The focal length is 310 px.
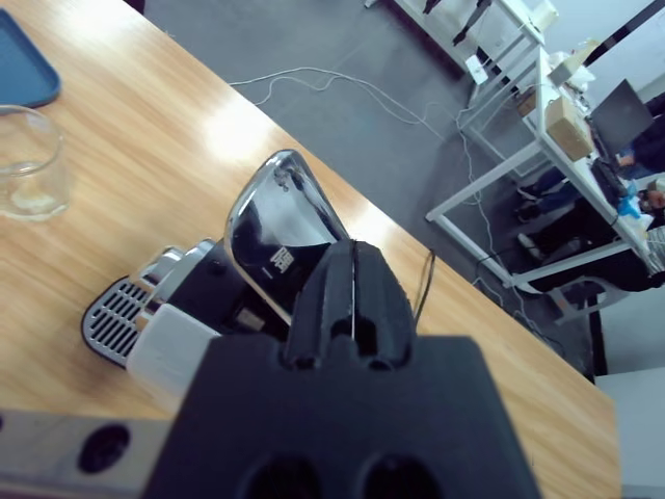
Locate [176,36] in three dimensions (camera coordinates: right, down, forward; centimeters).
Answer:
(-77.2, -106.3, 142.1)

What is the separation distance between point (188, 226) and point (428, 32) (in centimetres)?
358.9

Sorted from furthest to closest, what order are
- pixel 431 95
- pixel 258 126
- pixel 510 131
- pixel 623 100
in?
pixel 510 131 > pixel 431 95 > pixel 623 100 > pixel 258 126

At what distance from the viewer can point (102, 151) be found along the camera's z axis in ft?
1.127

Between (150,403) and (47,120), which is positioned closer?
(150,403)

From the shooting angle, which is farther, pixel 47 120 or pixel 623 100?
pixel 623 100

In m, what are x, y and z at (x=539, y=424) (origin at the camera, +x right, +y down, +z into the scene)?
(0.358, 0.289, 0.551)

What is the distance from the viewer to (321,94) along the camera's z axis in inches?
72.20

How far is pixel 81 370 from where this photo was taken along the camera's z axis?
26.6 cm

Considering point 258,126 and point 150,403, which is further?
point 258,126

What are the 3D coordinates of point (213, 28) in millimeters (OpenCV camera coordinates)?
(-660, -1220, 1578)

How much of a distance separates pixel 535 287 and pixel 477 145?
136.1 cm

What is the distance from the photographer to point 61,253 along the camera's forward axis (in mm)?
290

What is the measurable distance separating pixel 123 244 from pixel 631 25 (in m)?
4.663

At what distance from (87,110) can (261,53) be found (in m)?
1.675

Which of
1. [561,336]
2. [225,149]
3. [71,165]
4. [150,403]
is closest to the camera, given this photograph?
[150,403]

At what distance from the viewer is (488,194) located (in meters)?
2.377

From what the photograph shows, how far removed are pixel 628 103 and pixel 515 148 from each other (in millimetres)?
1475

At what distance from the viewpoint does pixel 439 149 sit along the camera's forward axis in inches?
90.85

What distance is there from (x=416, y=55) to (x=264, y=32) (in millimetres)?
1575

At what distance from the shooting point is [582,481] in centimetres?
55.4

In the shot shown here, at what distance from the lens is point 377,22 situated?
103.08 inches

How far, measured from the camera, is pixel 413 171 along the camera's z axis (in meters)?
2.014
